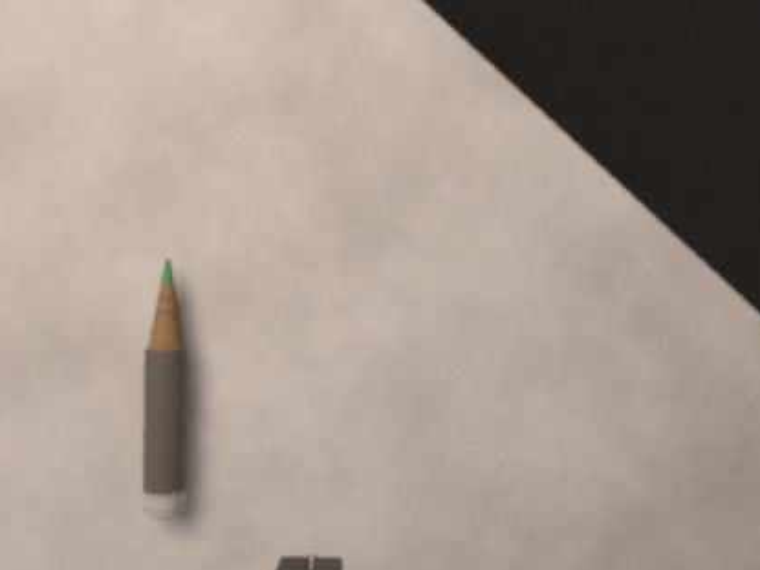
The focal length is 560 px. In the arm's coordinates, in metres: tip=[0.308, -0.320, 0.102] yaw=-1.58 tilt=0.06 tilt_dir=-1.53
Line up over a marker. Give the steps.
Marker: pixel (165, 407)
Spot straight below the gripper: (315, 469)
Gap right in the image ≈ -0.059 m
Gap up in the image ≈ 0.029 m
Image right, in the arm's axes = (cos(yaw), sin(yaw)) = (cos(-1.58), sin(-1.58)) = (-0.009, -1.000)
Image up, in the arm's axes = (-sin(yaw), cos(yaw)) = (1.000, -0.009)
Move = gap right · image right + gap up · image up = -0.059 · (-0.009, -1.000) + 0.029 · (1.000, -0.009) = (0.030, 0.059) m
Target = tip + move = (0.308, -0.320) + (0.030, 0.059) = (0.338, -0.261) m
Length of the move = √(0.030² + 0.059²) = 0.066 m
Lined up to begin with (within 0.02 m)? 0.066 ≥ 0.02, so no
